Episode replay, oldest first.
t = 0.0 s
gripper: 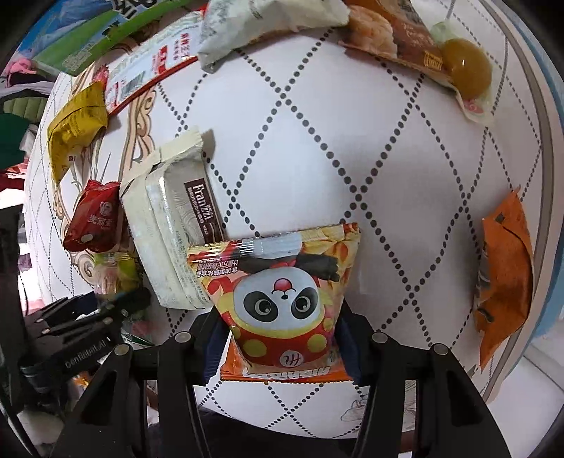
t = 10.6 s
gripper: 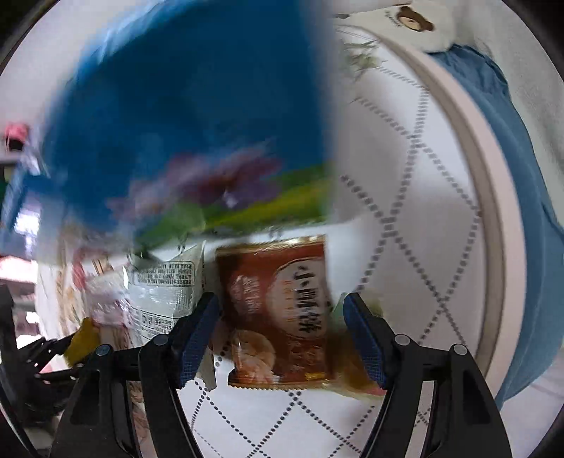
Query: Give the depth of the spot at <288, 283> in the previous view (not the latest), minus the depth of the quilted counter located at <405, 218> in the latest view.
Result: -23 mm
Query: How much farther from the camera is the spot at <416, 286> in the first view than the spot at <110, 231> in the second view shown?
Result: 27 mm
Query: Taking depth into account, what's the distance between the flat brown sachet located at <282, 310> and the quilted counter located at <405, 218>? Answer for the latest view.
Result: 81 mm
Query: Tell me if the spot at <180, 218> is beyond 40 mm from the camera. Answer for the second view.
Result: yes
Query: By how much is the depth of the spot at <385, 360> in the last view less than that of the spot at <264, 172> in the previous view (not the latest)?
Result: 59 mm
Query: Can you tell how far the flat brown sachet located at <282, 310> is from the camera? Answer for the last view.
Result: 105 mm
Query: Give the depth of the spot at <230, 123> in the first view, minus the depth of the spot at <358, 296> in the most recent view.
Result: 22 mm
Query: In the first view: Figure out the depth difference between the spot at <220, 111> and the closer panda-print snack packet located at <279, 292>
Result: 41 mm
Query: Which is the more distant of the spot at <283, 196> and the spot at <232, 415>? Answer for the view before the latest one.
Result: the spot at <232, 415>
